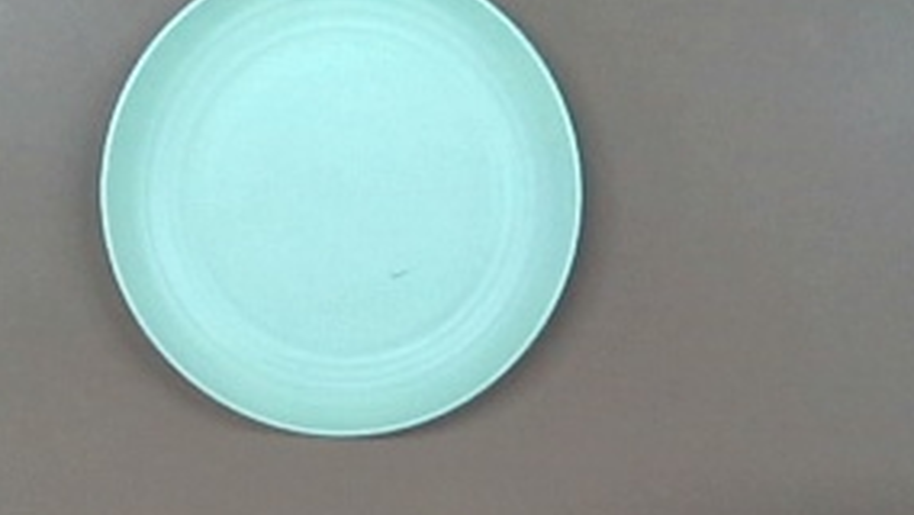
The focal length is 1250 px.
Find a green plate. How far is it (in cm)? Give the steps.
Position in the image: (342, 191)
Edge pixels: (105, 228), (580, 160)
Apparent size = sqrt((580 - 105)**2 + (228 - 160)**2) = 480 px
True size ~ 22.7 cm
Depth = focal length * true size / apparent size = 1250 * 22.7 / 480 = 59.1 cm
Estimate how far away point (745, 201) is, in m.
0.601
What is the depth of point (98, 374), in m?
0.625
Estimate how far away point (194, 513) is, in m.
0.636
